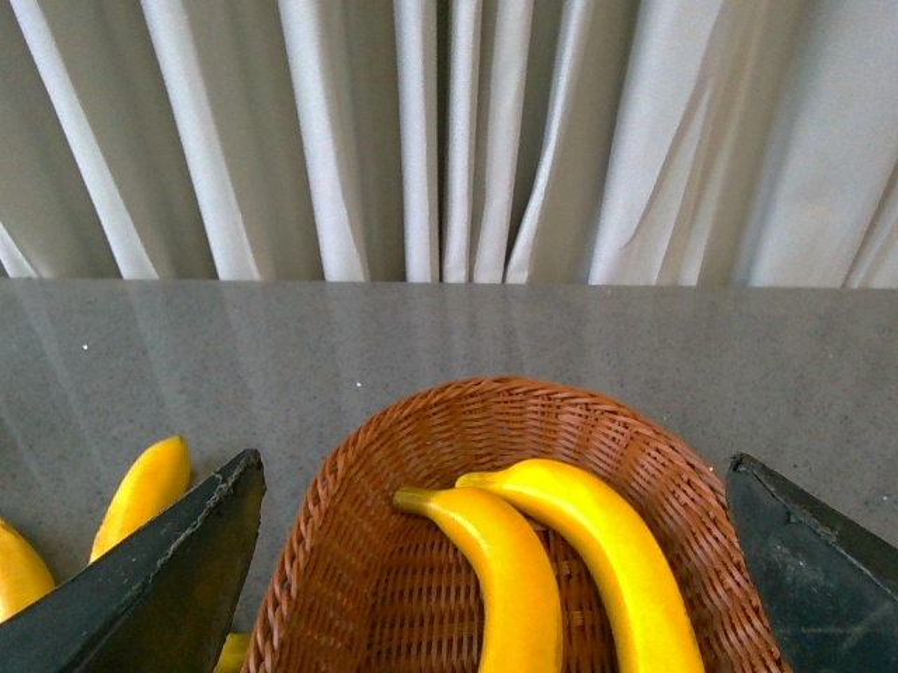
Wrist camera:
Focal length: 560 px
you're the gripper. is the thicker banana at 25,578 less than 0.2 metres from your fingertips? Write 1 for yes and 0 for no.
0
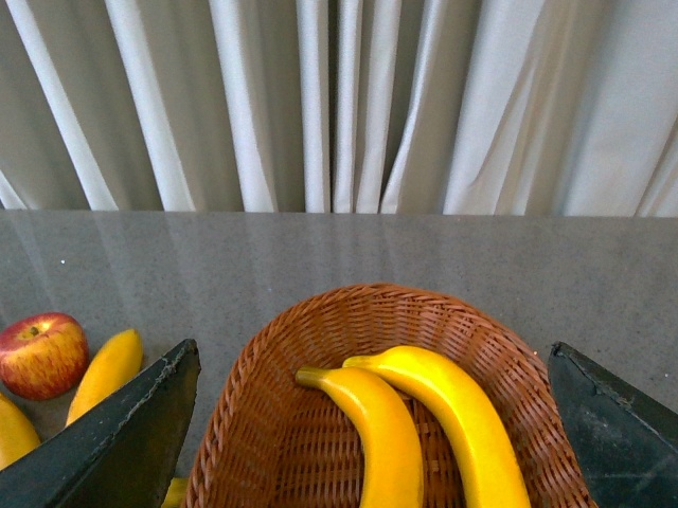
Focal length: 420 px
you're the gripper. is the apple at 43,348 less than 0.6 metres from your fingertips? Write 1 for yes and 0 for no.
1
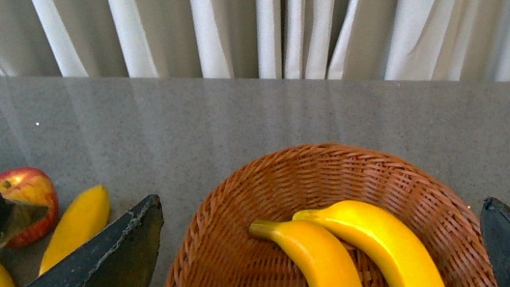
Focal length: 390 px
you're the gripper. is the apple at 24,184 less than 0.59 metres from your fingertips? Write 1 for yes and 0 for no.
1
